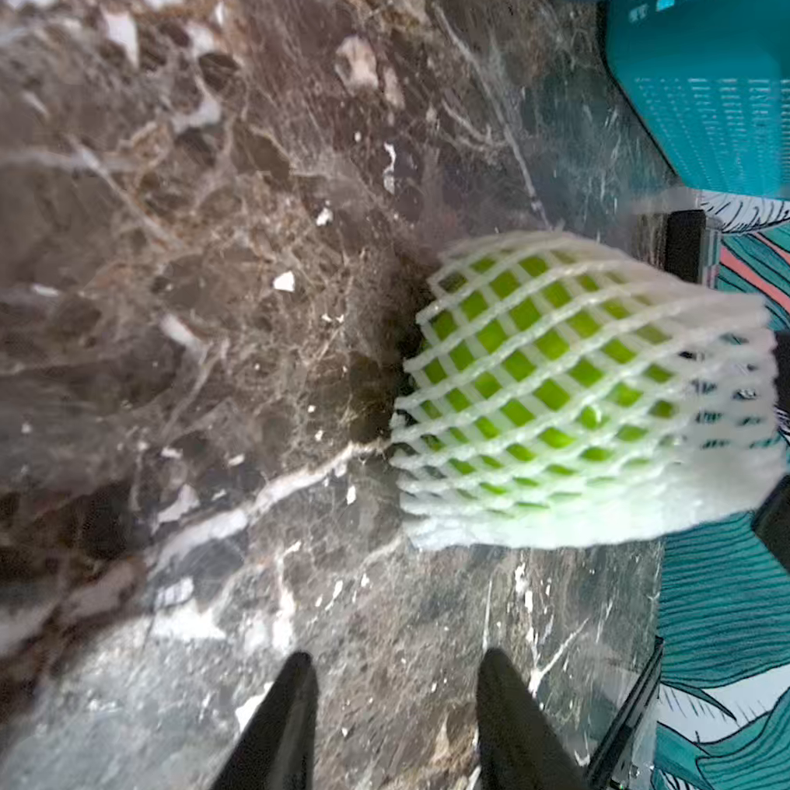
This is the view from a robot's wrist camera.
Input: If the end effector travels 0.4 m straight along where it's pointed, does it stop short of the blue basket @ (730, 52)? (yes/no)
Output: No
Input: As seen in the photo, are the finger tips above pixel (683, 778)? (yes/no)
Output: Yes
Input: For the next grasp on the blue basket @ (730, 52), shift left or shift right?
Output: Right
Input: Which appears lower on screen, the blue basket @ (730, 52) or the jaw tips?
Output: The jaw tips
